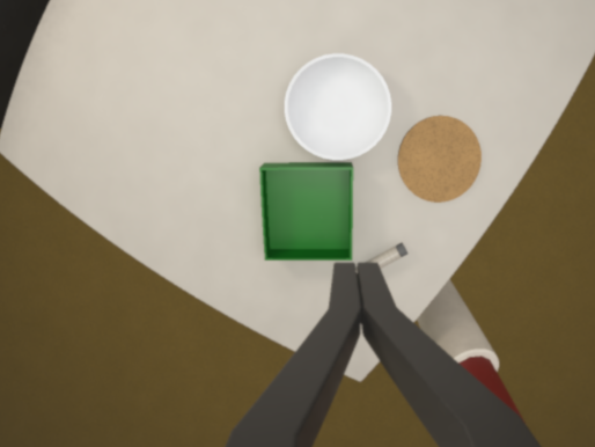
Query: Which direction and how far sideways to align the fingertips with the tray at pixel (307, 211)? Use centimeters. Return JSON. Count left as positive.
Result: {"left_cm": 3.4}
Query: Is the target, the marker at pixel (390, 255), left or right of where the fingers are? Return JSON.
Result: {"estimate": "right"}
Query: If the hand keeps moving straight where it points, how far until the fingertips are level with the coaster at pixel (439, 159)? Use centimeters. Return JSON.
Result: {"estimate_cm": 28.7}
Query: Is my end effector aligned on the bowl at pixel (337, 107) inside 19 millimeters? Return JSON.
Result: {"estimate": false}
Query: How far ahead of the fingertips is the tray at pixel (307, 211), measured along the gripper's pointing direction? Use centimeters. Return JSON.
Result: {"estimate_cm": 28.7}
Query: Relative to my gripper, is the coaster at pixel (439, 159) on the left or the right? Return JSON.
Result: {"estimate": "right"}
